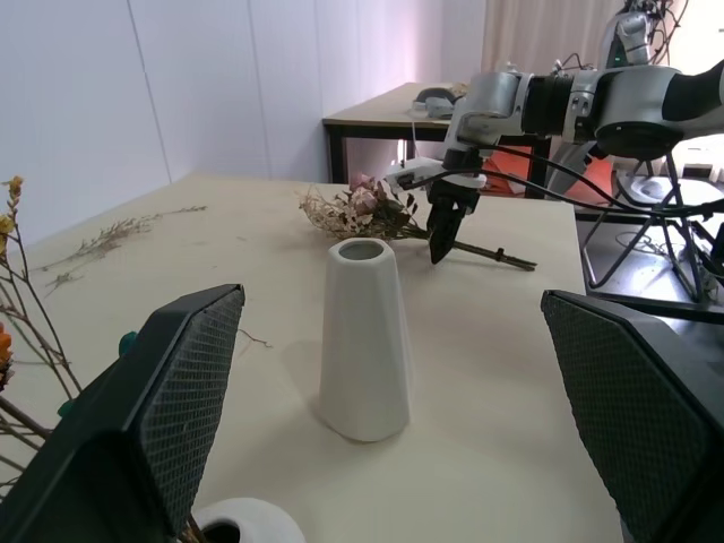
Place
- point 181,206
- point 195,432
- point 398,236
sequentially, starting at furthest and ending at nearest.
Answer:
point 181,206, point 398,236, point 195,432

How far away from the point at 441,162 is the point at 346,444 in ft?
1.08

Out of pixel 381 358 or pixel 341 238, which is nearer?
pixel 381 358

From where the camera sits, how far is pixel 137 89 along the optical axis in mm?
863

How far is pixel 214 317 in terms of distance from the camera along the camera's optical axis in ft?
0.28

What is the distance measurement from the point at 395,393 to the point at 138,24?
882 mm

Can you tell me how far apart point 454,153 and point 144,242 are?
1.552ft

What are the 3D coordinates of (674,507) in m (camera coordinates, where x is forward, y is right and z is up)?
(0.062, 0.044, -0.033)

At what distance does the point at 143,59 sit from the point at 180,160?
0.21 metres

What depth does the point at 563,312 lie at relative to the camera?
3.78 inches

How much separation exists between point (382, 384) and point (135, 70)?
84.9 cm

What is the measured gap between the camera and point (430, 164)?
51.3 centimetres

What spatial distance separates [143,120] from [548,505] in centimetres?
94.6

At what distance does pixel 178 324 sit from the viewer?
7.6 cm

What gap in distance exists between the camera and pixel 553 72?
1.384 ft

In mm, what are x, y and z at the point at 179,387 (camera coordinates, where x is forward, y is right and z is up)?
(69, -28, -18)

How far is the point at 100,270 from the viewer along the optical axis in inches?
23.40

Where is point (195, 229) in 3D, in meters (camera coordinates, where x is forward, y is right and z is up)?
(0.709, -0.266, 0.071)

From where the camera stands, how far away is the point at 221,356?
8.9 centimetres

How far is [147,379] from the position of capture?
64mm

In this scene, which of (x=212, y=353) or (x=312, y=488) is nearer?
(x=212, y=353)

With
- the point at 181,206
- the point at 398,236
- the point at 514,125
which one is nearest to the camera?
the point at 514,125
